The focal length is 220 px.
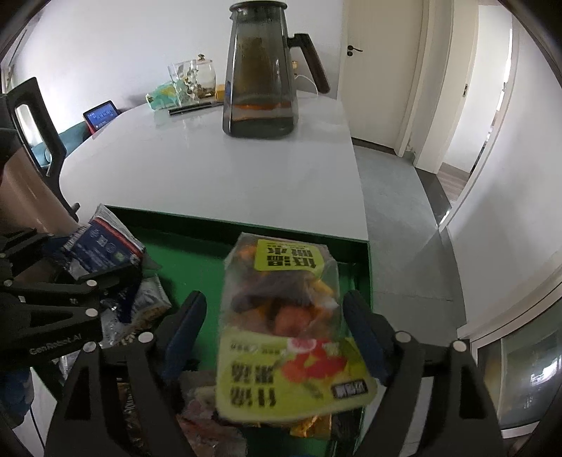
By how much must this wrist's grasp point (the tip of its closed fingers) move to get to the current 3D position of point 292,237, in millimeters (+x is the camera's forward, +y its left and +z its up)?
(43, -13, 35)

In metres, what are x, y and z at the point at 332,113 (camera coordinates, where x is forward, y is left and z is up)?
(0.431, -0.134, 0.284)

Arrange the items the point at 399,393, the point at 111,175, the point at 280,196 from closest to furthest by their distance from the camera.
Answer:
the point at 399,393 → the point at 280,196 → the point at 111,175

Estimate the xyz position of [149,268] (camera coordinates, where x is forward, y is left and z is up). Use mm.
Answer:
(155, 102, -27)

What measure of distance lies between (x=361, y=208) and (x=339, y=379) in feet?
0.649

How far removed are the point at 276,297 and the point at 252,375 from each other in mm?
40

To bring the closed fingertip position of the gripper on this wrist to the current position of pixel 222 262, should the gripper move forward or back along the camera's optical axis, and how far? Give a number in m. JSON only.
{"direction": "forward", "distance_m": 0.057}

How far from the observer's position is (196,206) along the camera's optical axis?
237mm

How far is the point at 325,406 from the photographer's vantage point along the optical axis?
0.204 ft

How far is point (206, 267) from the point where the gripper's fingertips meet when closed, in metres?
0.082

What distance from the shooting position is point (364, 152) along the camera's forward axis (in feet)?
5.914

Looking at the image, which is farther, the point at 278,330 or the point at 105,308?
the point at 105,308

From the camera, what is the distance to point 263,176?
0.270 m

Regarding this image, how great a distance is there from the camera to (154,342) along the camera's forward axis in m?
0.067

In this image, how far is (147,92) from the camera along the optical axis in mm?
681

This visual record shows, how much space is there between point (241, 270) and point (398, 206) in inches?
60.69

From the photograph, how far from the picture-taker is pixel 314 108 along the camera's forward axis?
1.479 feet

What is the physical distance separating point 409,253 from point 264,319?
50.50 inches

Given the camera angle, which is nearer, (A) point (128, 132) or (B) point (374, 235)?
(A) point (128, 132)

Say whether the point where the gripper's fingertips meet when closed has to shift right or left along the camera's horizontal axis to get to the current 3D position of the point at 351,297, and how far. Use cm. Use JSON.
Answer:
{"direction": "right", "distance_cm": 3.8}

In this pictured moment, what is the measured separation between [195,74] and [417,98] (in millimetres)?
1871

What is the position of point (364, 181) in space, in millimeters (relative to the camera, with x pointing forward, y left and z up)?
(1510, -682, 415)

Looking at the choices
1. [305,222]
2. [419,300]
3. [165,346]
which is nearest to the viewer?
[165,346]

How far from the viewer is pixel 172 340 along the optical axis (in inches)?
2.80

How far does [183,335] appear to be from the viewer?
8.0 centimetres

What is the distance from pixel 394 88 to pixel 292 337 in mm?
2191

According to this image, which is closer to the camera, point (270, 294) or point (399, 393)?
point (399, 393)
